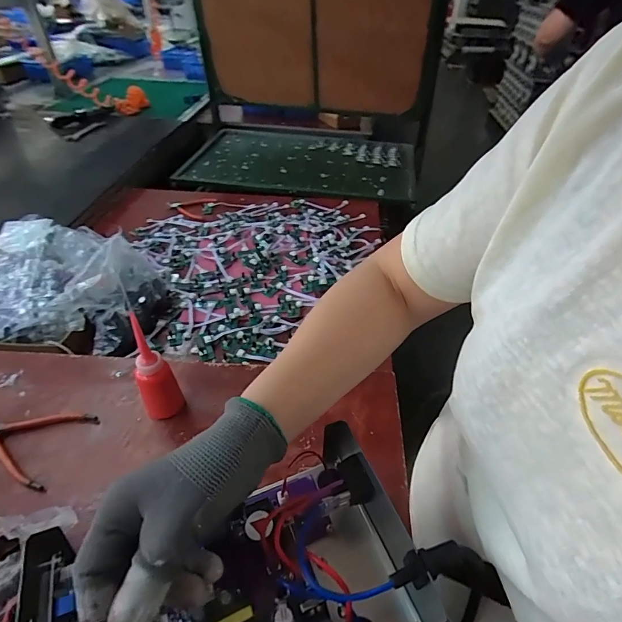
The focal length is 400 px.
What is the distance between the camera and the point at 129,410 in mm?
560

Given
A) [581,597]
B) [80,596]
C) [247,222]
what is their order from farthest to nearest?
[247,222]
[80,596]
[581,597]

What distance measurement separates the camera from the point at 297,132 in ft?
5.84

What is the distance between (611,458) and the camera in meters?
0.17

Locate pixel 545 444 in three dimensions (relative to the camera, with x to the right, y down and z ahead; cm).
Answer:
(12.1, 6.9, 19.7)

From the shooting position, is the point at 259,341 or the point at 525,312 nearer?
the point at 525,312

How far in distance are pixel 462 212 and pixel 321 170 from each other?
1302 mm

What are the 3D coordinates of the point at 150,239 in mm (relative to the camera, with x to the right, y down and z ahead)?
(-408, -182, 1053)

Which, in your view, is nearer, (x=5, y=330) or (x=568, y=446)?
(x=568, y=446)

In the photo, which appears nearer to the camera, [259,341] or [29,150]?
[259,341]

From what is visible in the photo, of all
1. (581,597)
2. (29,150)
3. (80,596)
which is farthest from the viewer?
(29,150)

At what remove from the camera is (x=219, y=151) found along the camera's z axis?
1.63m

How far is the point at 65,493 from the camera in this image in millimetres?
477

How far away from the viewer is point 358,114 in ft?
5.97

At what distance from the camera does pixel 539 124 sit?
0.22 m

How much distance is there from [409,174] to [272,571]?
1.45 m

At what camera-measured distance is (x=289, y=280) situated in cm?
92.4

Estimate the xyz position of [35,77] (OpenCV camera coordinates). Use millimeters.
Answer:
(-1264, -1072, 1939)

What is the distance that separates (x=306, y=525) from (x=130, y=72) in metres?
2.69

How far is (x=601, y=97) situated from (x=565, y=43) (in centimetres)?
161.4

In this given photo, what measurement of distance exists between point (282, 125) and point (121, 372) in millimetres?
1509

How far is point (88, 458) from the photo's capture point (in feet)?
1.68

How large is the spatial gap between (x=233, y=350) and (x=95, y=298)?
0.25m
